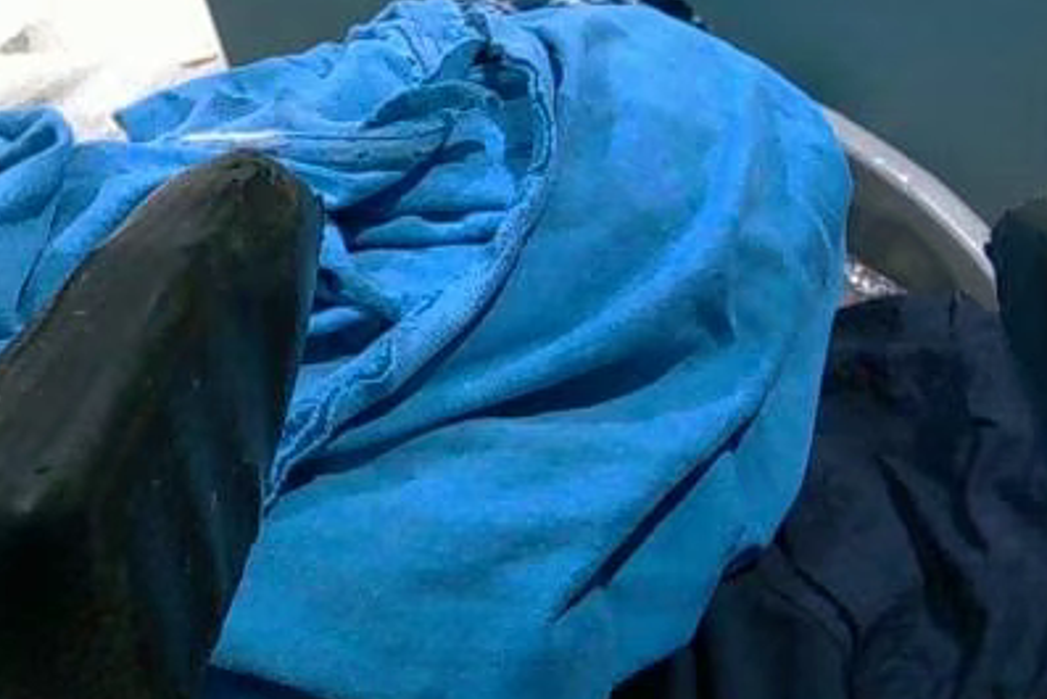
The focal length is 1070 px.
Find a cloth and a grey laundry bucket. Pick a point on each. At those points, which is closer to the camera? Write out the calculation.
Cloth: pixel (578, 270), depth ≈ 24.2 cm
Grey laundry bucket: pixel (913, 230), depth ≈ 34.7 cm
Compare the depths: 24.2 < 34.7
Answer: cloth
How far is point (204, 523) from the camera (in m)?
0.077
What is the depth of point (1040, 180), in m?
0.381
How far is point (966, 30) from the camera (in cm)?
35.2
